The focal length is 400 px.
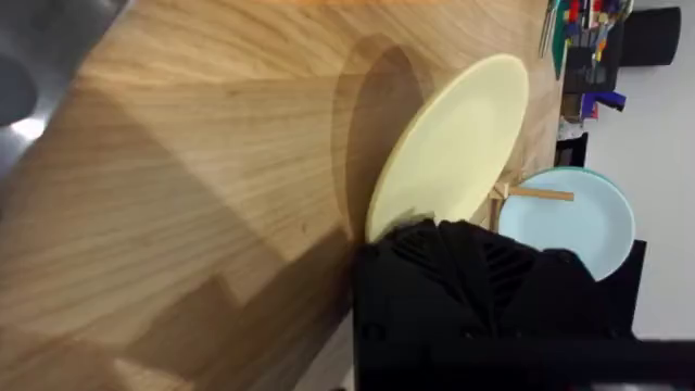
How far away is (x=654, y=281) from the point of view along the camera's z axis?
2.155 metres

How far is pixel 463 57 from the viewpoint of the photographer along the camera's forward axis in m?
0.264

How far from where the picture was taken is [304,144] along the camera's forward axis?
132mm

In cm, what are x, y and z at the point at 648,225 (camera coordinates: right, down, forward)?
(164.9, 14.0, 214.0)

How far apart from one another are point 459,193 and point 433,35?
0.290 feet

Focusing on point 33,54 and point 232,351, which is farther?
point 232,351

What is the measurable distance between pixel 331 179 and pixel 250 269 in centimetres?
4.8

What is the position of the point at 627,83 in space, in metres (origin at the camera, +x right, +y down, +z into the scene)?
(1.515, -0.623, 2.118)

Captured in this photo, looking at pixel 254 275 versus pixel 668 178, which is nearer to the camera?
pixel 254 275

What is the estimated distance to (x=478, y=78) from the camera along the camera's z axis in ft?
0.542

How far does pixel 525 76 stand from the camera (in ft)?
0.592

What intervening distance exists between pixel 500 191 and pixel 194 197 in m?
0.336

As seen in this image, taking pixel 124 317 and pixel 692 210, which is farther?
pixel 692 210

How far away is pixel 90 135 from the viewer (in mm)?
75

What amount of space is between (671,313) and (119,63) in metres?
2.812

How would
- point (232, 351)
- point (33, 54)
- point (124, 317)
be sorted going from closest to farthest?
point (33, 54) → point (124, 317) → point (232, 351)

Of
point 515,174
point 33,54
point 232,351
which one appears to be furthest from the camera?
point 515,174

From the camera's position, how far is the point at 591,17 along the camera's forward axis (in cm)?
69.8

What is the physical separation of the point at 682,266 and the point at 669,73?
1008 mm

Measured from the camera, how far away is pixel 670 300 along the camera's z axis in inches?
83.76

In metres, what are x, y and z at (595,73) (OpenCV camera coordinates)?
(1.114, -0.559, 1.753)

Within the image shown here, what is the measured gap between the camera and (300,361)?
0.145m

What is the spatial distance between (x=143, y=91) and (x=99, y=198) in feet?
0.078
